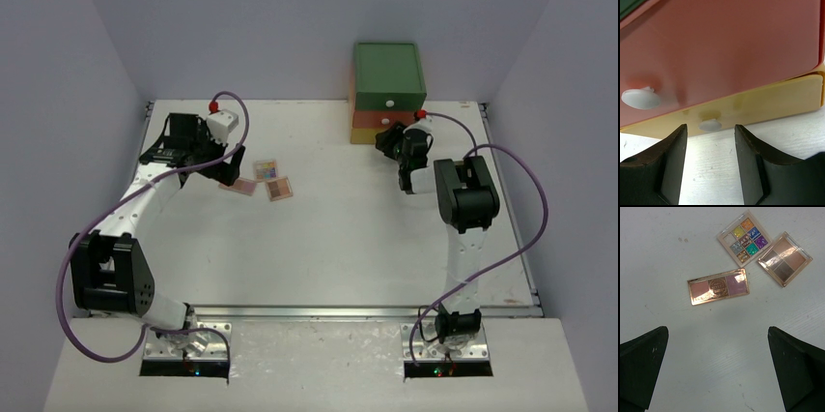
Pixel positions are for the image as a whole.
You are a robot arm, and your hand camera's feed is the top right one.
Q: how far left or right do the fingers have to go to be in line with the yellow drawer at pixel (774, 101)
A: Roughly 4.6 centimeters right.
